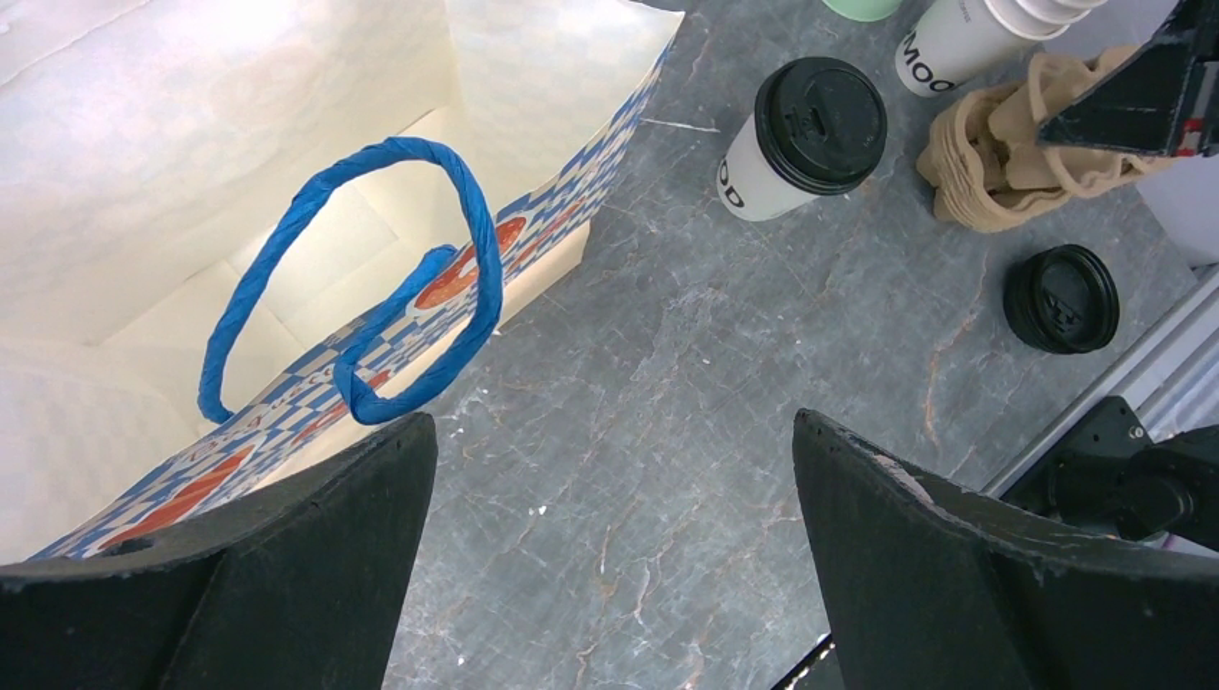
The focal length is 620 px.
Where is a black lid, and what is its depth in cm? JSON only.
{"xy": [818, 107], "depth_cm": 38.4}
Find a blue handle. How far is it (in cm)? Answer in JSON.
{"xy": [374, 410], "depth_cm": 12.3}
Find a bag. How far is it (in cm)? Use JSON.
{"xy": [184, 104], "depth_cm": 24.9}
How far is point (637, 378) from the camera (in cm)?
46.1
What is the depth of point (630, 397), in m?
0.458
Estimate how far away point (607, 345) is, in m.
0.458
